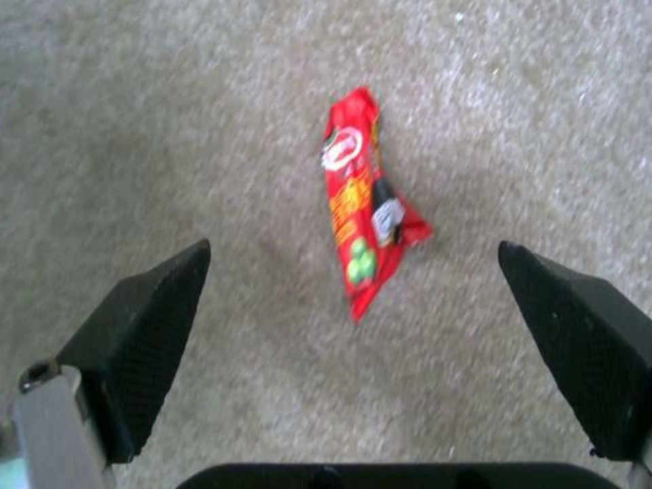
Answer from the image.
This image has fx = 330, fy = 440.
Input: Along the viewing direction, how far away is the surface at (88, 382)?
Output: Looks like 6.6 centimetres.
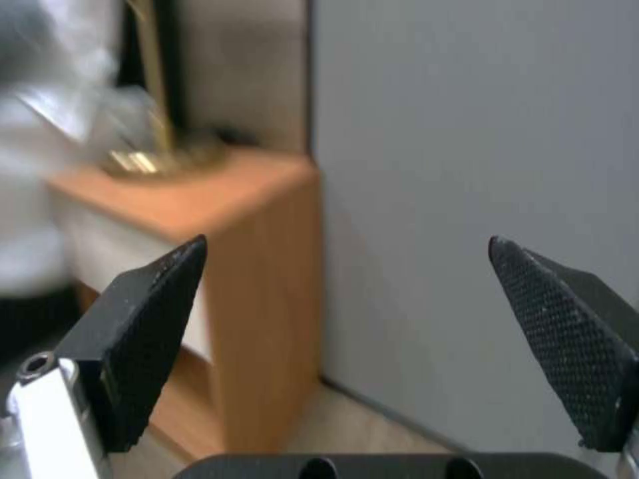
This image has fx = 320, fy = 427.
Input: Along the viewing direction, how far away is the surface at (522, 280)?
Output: Looks like 10.2 centimetres.
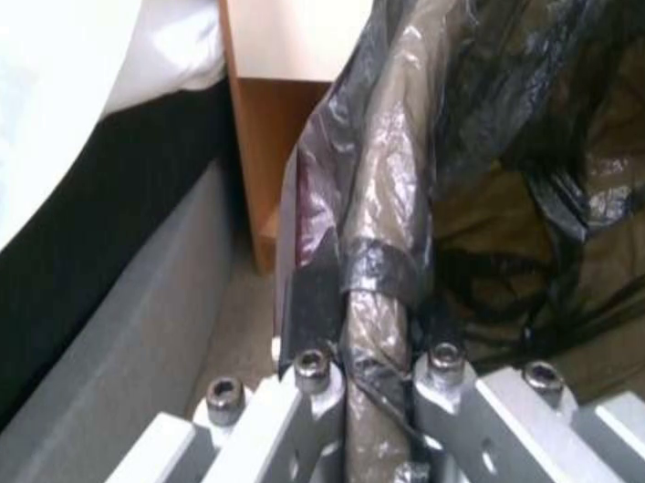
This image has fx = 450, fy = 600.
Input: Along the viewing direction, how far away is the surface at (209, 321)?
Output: Looks like 66.6 centimetres.
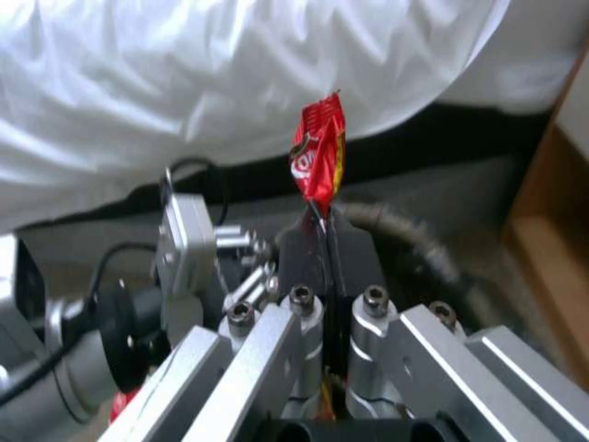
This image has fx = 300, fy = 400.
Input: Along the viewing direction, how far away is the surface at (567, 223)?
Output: Looks like 64.4 centimetres.
